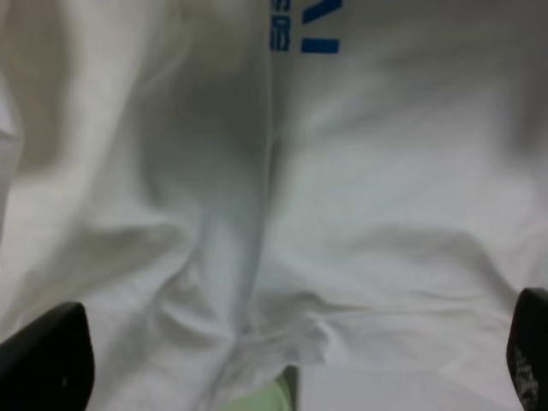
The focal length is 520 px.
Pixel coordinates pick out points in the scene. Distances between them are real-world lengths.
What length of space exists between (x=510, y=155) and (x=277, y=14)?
0.095 metres

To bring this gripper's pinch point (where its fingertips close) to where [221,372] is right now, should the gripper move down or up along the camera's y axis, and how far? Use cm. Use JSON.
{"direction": "down", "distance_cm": 4.0}

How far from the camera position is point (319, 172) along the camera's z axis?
18.9 cm

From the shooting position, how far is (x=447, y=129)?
0.182 m

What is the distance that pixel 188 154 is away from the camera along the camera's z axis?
187 mm

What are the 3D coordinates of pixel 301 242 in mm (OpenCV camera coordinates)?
(9, 13, 203)

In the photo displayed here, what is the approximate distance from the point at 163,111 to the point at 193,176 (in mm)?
26

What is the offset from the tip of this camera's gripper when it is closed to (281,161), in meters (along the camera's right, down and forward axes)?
(-0.003, -0.047, 0.063)

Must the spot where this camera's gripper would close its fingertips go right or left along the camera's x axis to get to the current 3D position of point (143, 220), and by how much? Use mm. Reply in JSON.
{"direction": "left", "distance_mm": 55}

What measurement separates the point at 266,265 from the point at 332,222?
0.032m

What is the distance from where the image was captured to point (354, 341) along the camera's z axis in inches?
8.84

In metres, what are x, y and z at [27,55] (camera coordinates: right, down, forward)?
(-0.082, -0.050, 0.171)

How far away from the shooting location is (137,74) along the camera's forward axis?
0.175 m

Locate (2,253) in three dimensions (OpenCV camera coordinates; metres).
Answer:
(-0.109, 0.018, 0.207)

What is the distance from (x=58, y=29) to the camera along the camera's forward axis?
0.558ft

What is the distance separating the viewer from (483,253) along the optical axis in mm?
204

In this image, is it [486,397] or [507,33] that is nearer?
[507,33]

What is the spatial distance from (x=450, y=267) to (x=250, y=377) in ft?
0.320

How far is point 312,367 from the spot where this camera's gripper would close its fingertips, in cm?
11.6

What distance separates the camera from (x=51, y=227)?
202 mm

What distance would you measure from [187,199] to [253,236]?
2.9cm

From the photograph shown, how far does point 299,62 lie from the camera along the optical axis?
0.562 ft

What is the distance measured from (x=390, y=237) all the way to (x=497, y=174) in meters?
0.044
